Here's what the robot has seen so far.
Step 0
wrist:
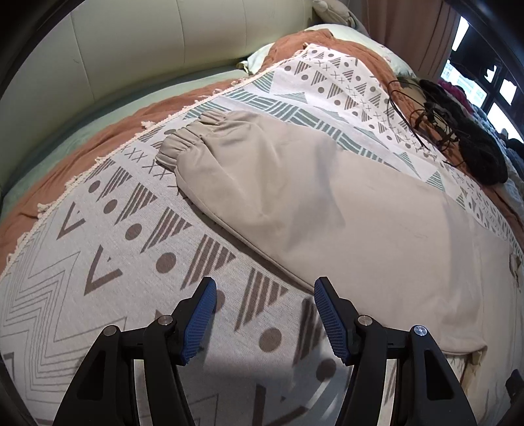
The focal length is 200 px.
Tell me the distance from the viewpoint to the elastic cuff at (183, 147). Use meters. 0.188 m
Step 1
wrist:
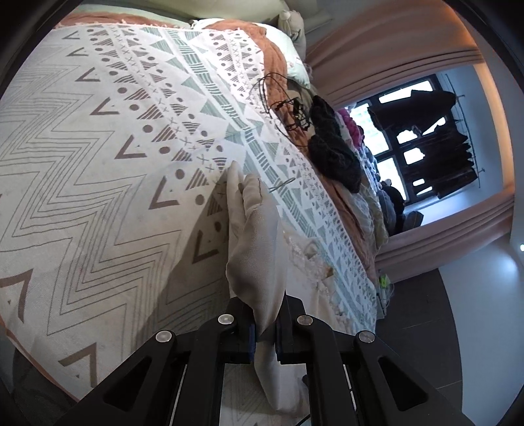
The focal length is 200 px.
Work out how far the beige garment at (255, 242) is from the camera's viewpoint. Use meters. 0.101 m
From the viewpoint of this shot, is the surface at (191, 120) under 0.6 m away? yep
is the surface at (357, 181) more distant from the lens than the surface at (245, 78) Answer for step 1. yep
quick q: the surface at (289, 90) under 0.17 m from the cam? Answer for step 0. nope
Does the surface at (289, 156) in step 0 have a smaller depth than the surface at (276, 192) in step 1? yep
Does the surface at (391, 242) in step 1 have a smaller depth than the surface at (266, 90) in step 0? nope
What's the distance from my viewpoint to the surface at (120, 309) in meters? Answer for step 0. 0.109 m
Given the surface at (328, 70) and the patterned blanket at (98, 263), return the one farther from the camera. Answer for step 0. the surface at (328, 70)
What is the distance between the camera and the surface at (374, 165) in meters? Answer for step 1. 2.074 m
